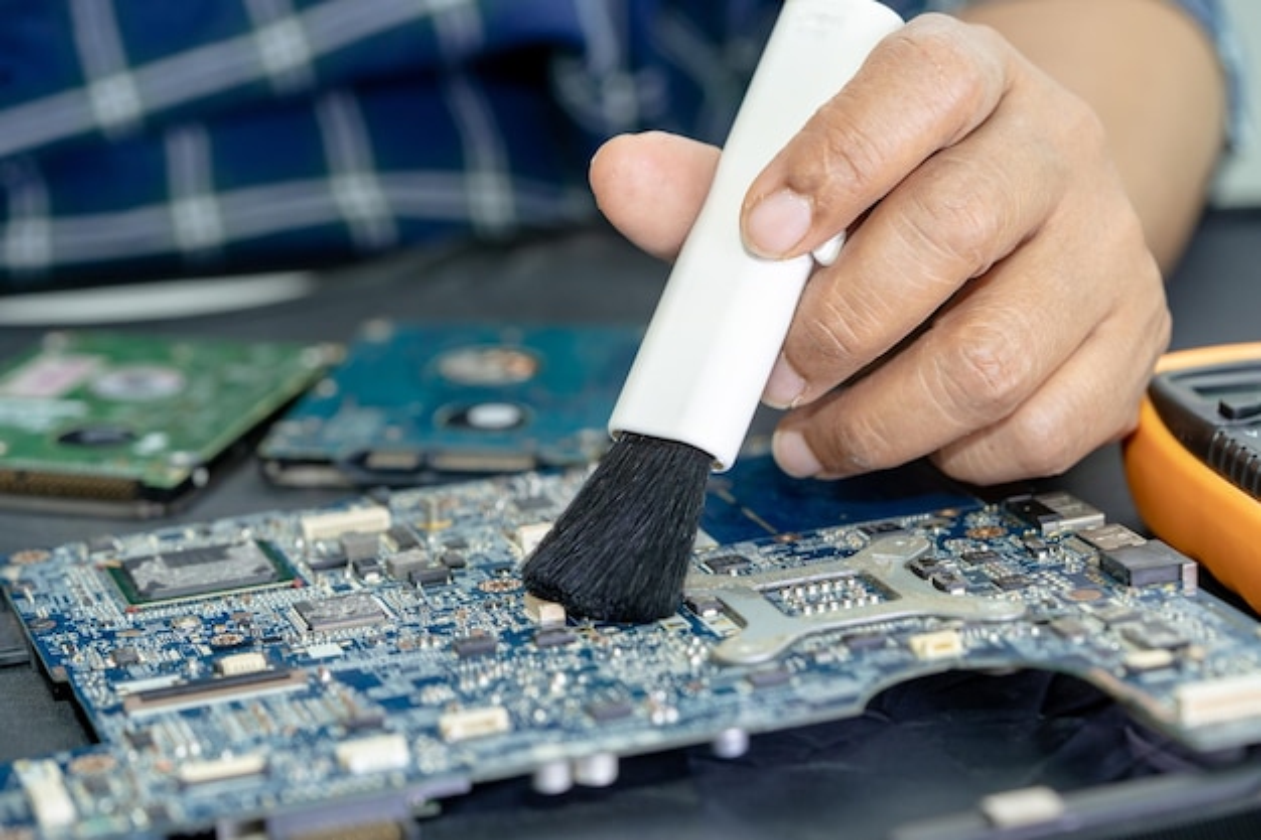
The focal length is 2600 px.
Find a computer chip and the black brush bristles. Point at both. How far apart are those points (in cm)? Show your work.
Computer chip: pixel (198, 571), depth ≈ 46.7 cm
Black brush bristles: pixel (625, 534), depth ≈ 43.6 cm
Offset across the image ≈ 7.7 cm
Depth offset = 46.7 − 43.6 = 3.1 cm
Straight-line distance = √(offset across the image² + depth offset²) = √(7.7² + 3.1²) = 8.3 cm
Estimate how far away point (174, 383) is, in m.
0.591
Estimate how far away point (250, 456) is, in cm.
56.2
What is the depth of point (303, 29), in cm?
67.7
